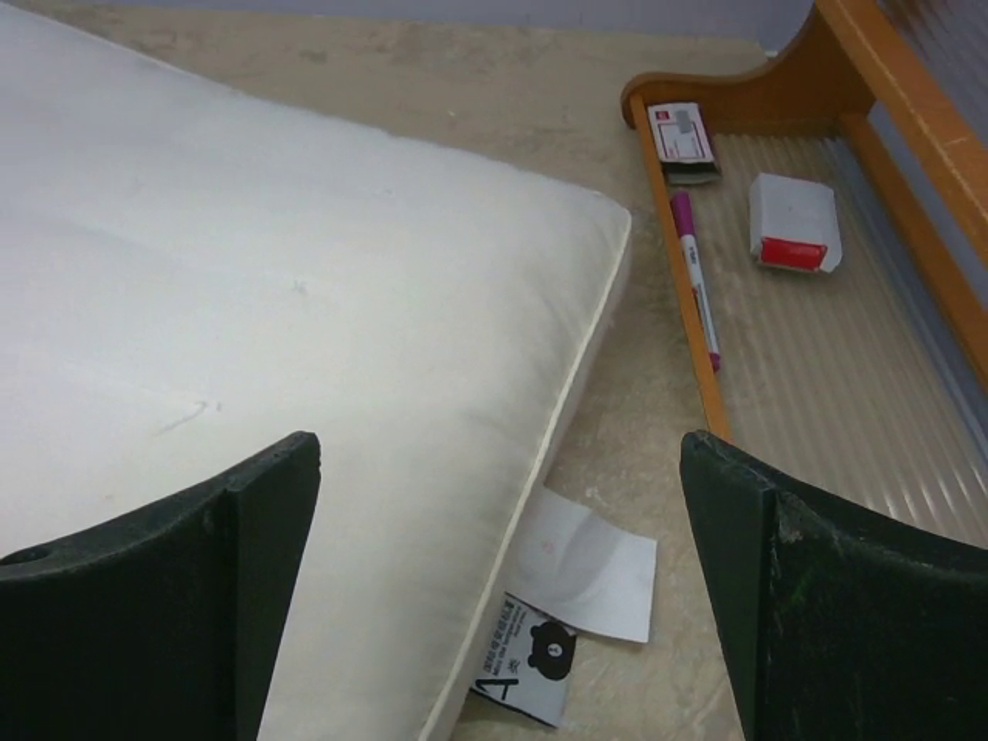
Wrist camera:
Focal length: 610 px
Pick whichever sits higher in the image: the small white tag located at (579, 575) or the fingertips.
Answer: The fingertips.
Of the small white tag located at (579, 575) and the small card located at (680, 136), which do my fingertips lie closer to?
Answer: The small white tag.
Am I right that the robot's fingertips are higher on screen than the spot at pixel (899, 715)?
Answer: Yes.
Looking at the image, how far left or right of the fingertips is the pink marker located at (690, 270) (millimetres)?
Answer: Right: 115 millimetres.
